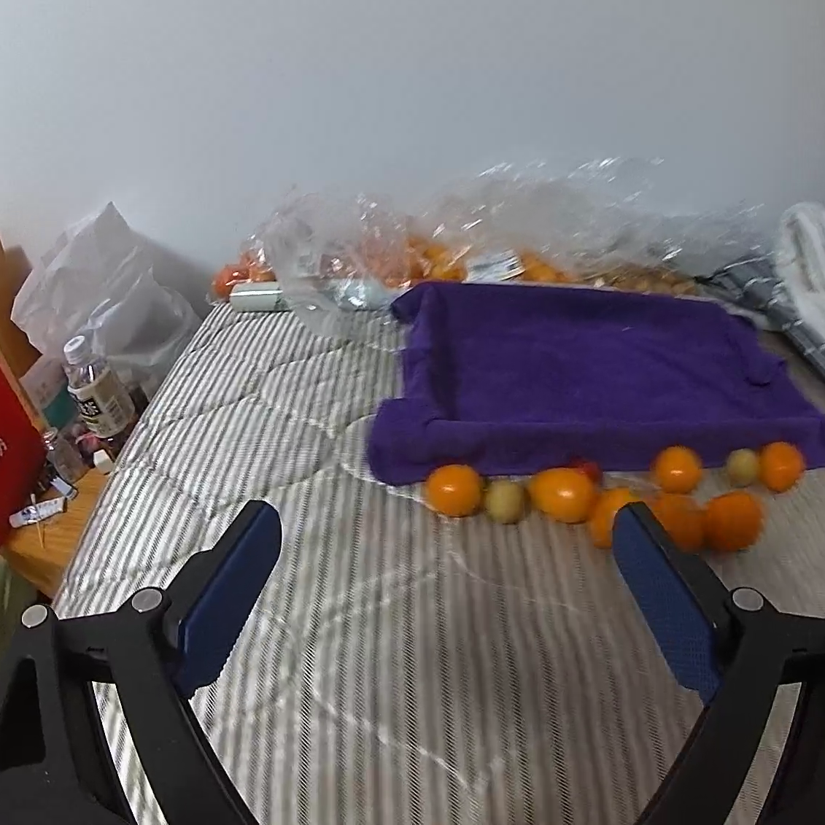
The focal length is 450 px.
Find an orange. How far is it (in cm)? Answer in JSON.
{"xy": [451, 487], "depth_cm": 24.8}
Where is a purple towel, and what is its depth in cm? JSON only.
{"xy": [520, 378], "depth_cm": 36.4}
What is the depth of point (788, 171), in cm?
49.1
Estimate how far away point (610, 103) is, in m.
0.453
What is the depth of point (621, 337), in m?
0.424
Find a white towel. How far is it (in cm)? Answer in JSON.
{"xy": [812, 233], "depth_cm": 40.1}
